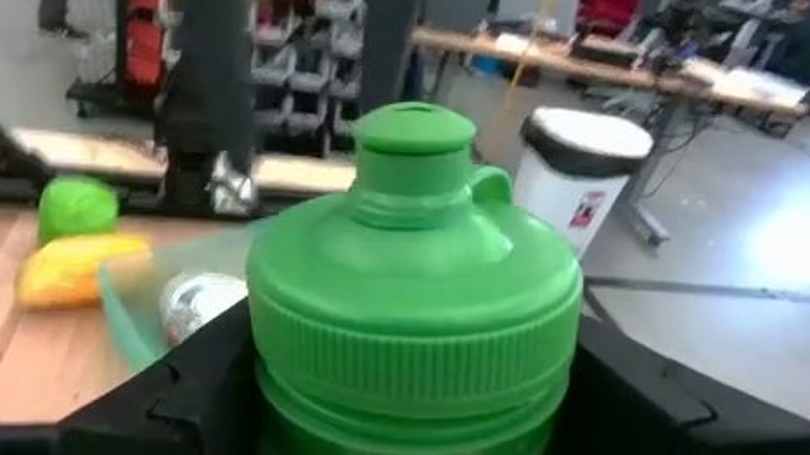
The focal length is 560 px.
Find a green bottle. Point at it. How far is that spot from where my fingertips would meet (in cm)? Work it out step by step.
Where the fingertips would meet: at (391, 311), depth ≈ 10.9 cm
Green bottle: at (412, 279), depth ≈ 7.3 cm
Ahead = object depth - fingertip depth = 7.3 - 10.9 = -3.6 cm
Right of the fingertips ≈ -0.1 cm
Down from the fingertips ≈ -1.0 cm
Straight-line distance = √(ahead² + right² + down²) = √((-3.6)² + (-0.1)² + (-1.0)²) = 3.7 cm
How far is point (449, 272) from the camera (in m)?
0.07
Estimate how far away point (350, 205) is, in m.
0.08
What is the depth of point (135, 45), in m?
2.55
